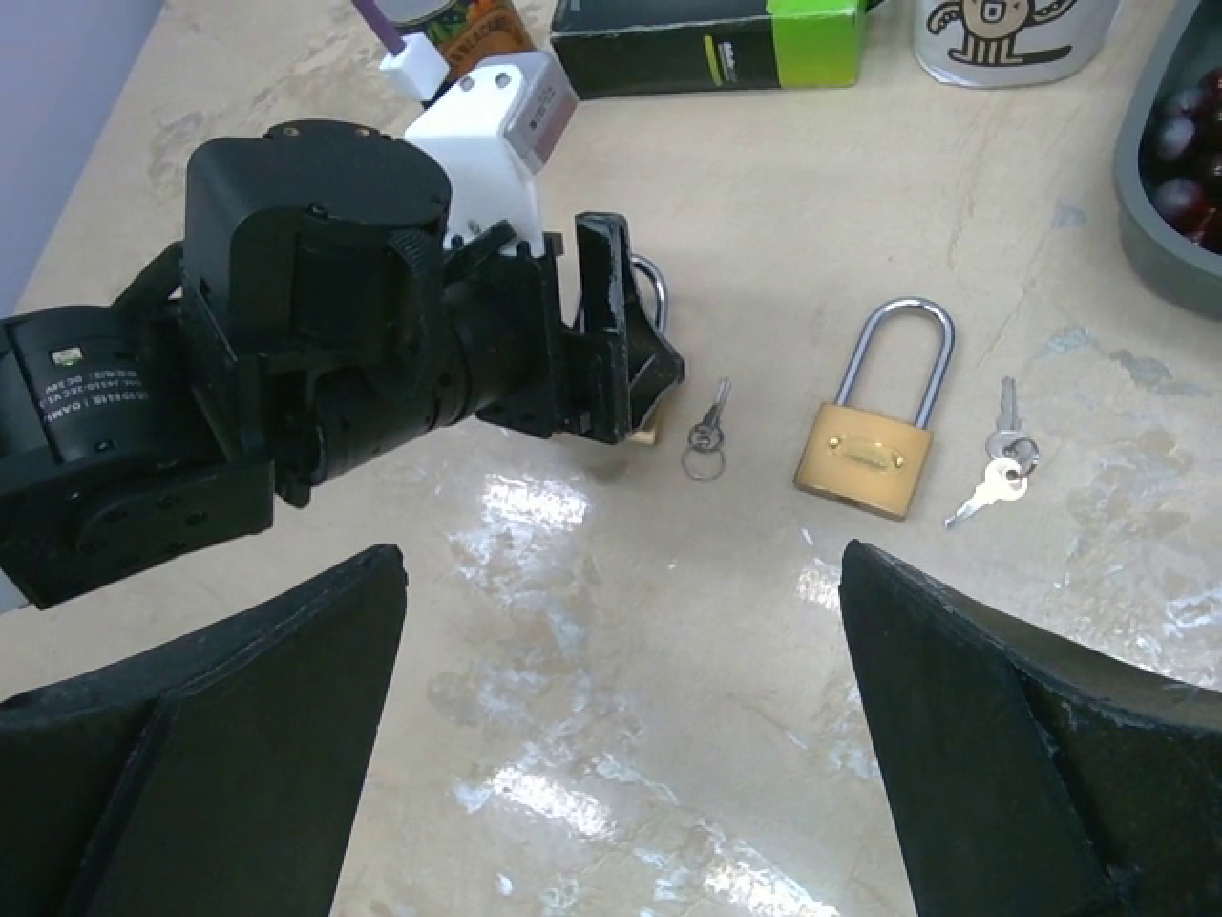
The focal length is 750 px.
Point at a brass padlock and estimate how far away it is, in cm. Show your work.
Location: (863, 459)
Endpoints: (841, 386), (929, 418)
Span in the image = √((929 - 841)² + (418 - 386)²) = 94 px
Actual span ≈ 4.6 cm
Distance from the camera = focal length · actual span / span in the image = 750 · 4.6 / 94 = 36.7 cm
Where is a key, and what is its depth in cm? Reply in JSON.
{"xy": [1003, 486], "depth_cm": 36.1}
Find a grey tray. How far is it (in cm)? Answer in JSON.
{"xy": [1180, 272], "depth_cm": 32.0}
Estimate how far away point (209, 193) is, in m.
0.20
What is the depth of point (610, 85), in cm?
48.0
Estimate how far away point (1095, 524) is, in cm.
34.5
